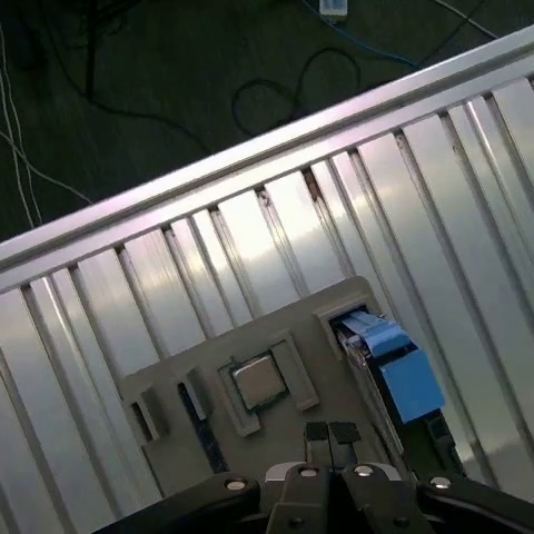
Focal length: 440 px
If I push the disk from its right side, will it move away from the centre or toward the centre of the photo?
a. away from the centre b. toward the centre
b
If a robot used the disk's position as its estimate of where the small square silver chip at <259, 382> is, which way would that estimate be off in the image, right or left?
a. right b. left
a
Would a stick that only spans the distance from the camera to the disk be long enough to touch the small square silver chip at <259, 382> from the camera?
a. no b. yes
a
